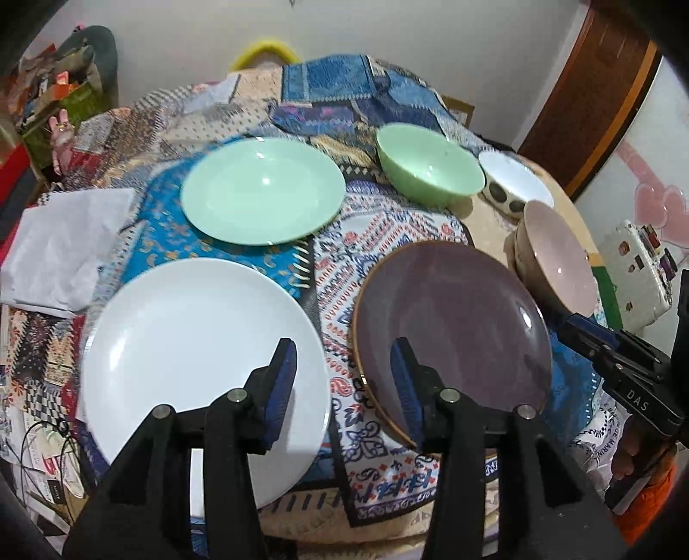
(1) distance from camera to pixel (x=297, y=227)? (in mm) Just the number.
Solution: 248
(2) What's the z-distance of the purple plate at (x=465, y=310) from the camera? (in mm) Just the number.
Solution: 213
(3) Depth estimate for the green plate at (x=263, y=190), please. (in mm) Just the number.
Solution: 279
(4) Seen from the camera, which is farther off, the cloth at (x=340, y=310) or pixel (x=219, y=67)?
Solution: pixel (x=219, y=67)
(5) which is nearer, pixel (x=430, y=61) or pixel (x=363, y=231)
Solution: pixel (x=363, y=231)
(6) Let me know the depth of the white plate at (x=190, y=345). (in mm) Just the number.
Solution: 171
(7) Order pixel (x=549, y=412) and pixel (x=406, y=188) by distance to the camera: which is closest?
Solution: pixel (x=549, y=412)
